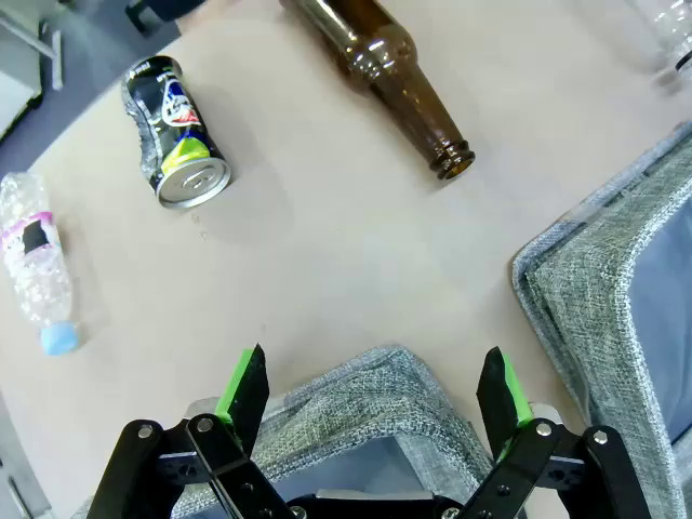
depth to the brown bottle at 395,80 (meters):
0.22
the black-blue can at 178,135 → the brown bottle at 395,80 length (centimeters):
14
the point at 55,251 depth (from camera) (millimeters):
260
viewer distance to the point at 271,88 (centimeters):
27
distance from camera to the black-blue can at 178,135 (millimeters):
223
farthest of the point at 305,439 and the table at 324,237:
table at 324,237
